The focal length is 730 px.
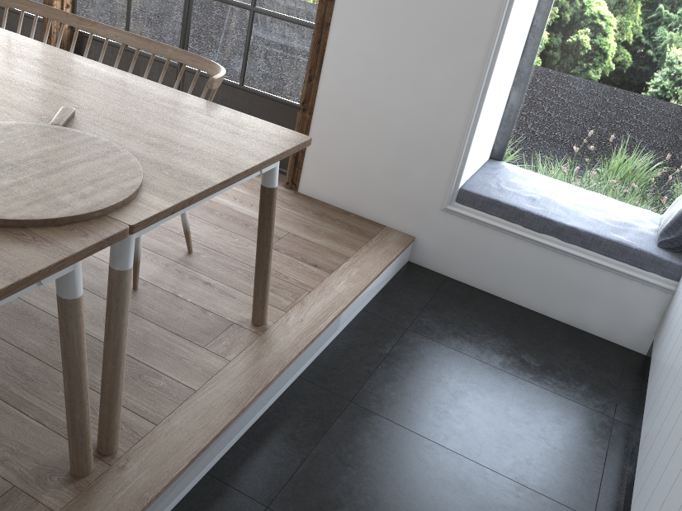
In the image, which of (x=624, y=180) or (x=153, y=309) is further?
(x=624, y=180)

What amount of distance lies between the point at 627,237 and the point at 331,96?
5.04ft

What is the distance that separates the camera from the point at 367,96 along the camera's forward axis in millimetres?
3528

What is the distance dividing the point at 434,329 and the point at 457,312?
223 millimetres

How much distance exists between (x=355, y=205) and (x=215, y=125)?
1507 millimetres

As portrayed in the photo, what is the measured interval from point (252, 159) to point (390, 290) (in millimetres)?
1457

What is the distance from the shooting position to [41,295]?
2.62 metres

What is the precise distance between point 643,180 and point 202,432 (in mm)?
2616

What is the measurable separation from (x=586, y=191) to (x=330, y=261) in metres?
1.43

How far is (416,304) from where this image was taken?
3.40 meters

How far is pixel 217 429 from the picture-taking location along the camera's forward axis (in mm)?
2225

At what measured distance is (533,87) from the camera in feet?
12.4

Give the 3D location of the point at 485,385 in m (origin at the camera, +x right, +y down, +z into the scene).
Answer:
(0.57, 0.51, 2.96)

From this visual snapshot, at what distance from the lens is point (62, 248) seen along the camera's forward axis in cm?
152

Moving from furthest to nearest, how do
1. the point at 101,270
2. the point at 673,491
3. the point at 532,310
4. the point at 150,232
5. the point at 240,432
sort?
the point at 532,310, the point at 150,232, the point at 101,270, the point at 240,432, the point at 673,491

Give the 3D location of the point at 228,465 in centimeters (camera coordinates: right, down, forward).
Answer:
(-35, 65, 230)

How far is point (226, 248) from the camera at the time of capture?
10.5ft

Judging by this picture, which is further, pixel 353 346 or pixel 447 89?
pixel 447 89

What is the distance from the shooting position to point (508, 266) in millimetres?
3542

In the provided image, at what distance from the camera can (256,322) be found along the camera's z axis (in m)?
2.74

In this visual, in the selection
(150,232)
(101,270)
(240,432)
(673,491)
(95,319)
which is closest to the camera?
(673,491)

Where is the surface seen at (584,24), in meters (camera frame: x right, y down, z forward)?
(1.19, -1.13, 3.56)

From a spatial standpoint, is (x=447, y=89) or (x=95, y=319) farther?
(x=447, y=89)
